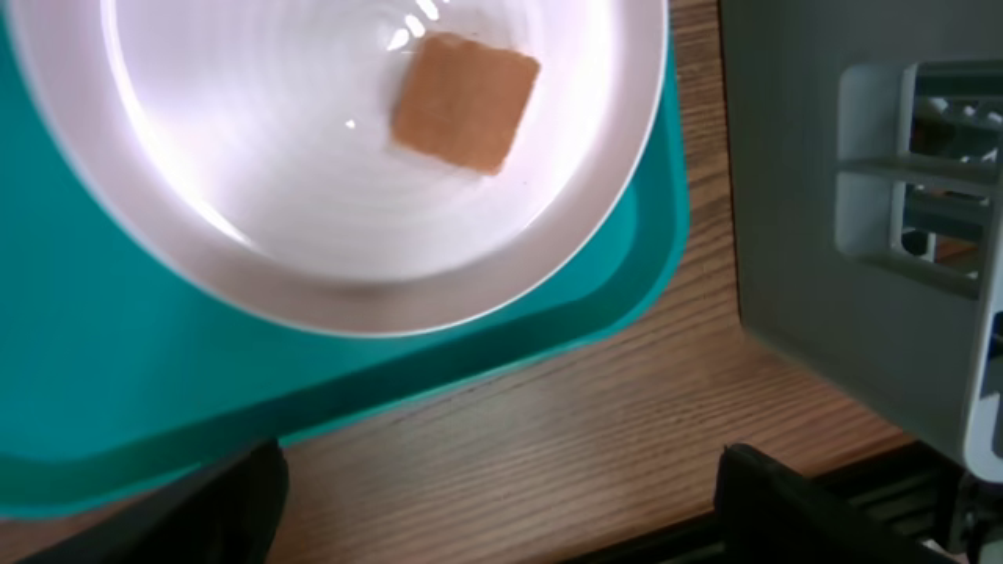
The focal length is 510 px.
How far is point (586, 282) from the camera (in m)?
0.215
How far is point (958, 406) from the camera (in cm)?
14.7
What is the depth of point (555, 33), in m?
0.174
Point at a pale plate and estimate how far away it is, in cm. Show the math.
Pixel: (217, 101)
Opposite edges: (74, 167), (633, 167)
Size in pixels = 633 − 74 = 559 px
True size ≈ 17.3 cm
Depth = focal length × true size / size in pixels = 510 × 17.3 / 559 = 15.8 cm
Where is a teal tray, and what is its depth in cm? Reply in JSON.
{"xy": [154, 378], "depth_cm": 19.6}
